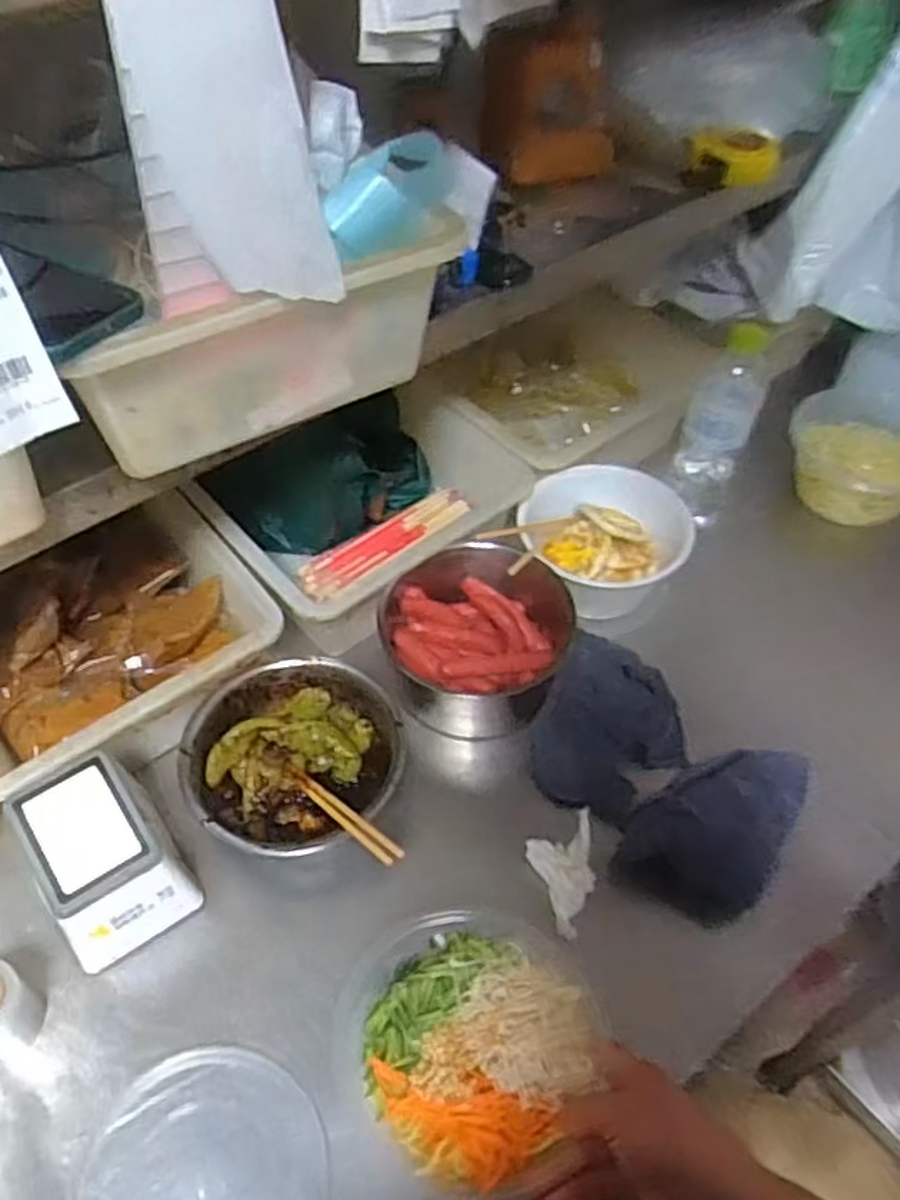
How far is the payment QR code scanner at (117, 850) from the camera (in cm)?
63.9
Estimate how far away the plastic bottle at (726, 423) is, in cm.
83.4
